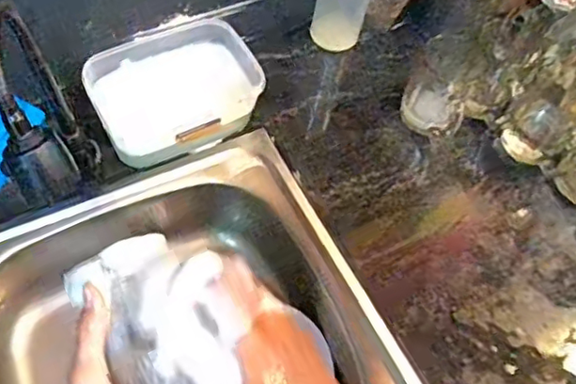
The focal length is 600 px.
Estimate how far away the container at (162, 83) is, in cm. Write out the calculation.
Endpoints: (99, 120), (258, 61)
Actual size: about 20.8 cm
Apparent size = sqrt((258 - 99)^2 + (120 - 61)^2) = 170 px
Distance = focal length * actual size / apparent size = 600 * 20.8 / 170 = 73.4 cm
